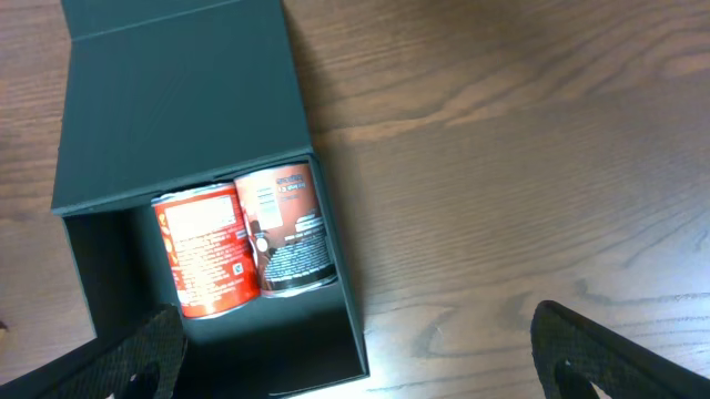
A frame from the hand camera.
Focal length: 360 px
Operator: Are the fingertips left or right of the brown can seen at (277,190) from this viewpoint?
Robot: right
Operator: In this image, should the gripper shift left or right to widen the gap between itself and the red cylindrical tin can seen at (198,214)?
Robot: right
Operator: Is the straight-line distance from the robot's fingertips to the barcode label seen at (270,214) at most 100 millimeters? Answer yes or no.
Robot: no
